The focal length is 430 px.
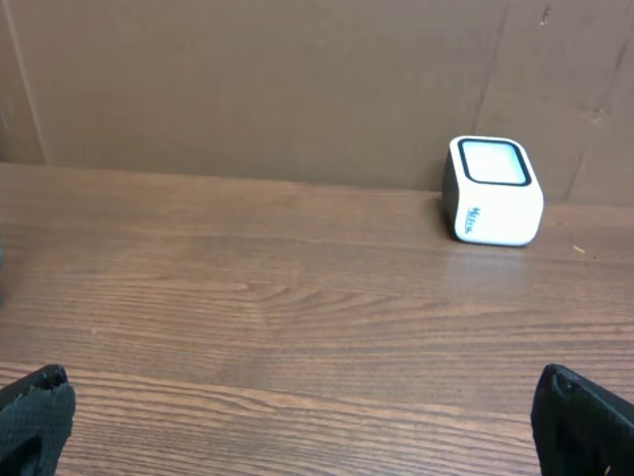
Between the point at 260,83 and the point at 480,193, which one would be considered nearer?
the point at 480,193

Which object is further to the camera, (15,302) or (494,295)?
(494,295)

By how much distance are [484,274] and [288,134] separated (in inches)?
12.61

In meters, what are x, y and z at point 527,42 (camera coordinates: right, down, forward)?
(0.249, -0.232, 0.528)

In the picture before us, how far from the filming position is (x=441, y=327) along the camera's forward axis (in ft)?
1.23

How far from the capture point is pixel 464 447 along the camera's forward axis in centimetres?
27.6

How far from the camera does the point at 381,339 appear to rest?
1.167 feet

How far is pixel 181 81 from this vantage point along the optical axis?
581 millimetres

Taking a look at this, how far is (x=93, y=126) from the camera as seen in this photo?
0.63 metres

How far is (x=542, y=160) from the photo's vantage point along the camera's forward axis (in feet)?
1.97

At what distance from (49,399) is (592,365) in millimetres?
383

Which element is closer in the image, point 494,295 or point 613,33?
point 494,295

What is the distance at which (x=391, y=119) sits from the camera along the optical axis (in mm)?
587

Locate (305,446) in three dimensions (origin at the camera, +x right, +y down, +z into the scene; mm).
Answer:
(-7, 130, 266)

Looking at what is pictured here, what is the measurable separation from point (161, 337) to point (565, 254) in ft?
1.42

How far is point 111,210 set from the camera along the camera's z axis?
517 mm

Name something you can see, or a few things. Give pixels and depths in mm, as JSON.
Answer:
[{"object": "cardboard wall", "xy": [254, 79], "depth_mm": 573}]

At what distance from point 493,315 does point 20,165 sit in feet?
2.22
